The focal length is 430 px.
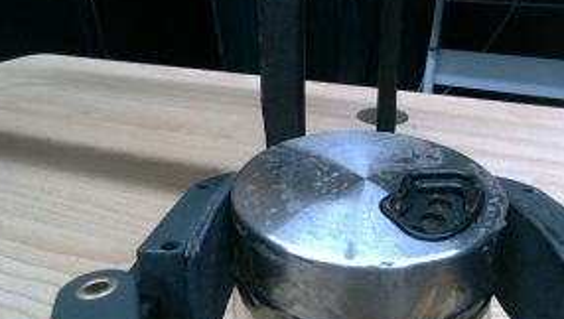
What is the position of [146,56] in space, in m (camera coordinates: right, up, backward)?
(-0.459, 0.354, -1.531)

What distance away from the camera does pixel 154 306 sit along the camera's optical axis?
6.7 cm

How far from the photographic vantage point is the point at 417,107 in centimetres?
42.4

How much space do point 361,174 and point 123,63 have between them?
59.2 cm

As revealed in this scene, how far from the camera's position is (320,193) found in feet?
0.235

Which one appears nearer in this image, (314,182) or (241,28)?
(314,182)

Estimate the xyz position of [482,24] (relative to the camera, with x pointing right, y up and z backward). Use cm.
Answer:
(79.7, 53.8, -165.1)

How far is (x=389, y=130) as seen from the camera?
328 mm

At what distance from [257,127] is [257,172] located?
312 millimetres

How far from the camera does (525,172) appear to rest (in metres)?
0.295

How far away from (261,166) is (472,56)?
5.831ft

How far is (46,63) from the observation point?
619 mm

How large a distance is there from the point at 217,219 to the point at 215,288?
1.2 cm

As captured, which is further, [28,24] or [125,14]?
[125,14]

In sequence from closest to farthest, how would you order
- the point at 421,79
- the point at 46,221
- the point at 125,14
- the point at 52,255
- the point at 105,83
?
the point at 52,255 < the point at 46,221 < the point at 105,83 < the point at 125,14 < the point at 421,79

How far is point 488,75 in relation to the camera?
1.626 m

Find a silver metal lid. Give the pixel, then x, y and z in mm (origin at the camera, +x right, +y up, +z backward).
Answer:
[363,205], at (13, -7, -68)

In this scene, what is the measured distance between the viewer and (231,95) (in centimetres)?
47.0
